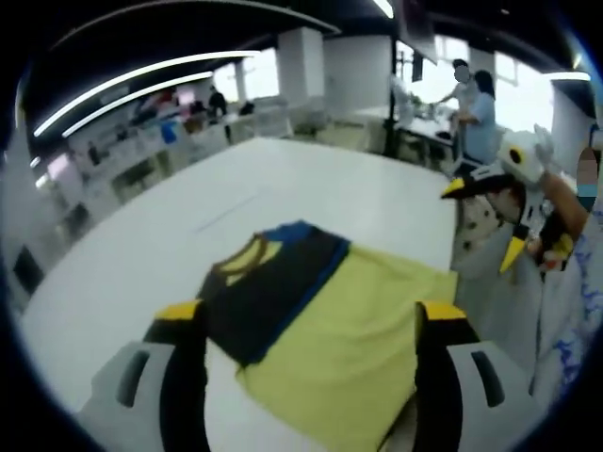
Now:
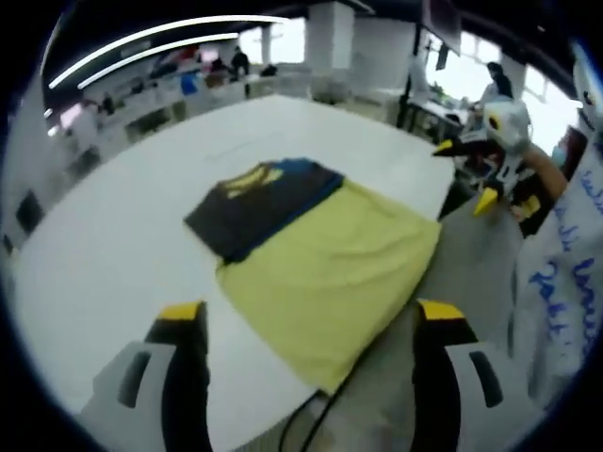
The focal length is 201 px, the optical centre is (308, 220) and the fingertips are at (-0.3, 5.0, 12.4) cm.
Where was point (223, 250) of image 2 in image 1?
[238, 352]
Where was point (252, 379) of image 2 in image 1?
out of view
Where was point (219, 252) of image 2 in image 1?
[234, 355]
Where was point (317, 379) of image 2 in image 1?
out of view
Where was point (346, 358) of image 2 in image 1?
[377, 436]
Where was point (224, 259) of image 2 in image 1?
[241, 362]
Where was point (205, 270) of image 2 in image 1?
[224, 373]
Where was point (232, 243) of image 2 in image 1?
[245, 342]
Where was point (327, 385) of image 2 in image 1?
out of view
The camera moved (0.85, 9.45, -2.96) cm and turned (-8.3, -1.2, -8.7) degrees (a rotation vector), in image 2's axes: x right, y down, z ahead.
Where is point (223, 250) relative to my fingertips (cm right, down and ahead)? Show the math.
Match in image 1: (238, 352)
Lens distortion: too large to triangulate
Depth ~ 29.6 cm
Right of the camera ~ -13.4 cm
Down from the camera ~ 4.8 cm
Offset = (right, down, depth) - fingertips = (-13.4, 4.8, 29.6) - (-0.3, 5.0, 12.4) = (-13.1, -0.2, 17.2) cm
If I closed now, would that point be between the fingertips? no
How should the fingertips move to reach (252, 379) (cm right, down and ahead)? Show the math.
Match in image 1: out of view, so can't triangulate
Depth ~ 17.6 cm
Right of the camera ~ -6.6 cm
Down from the camera ~ 19.0 cm
Offset = (right, down, depth) - fingertips = (-6.6, 19.0, 17.6) - (-0.3, 5.0, 12.4) = (-6.3, 14.0, 5.2) cm
If I closed now, would that point be between the fingertips? no
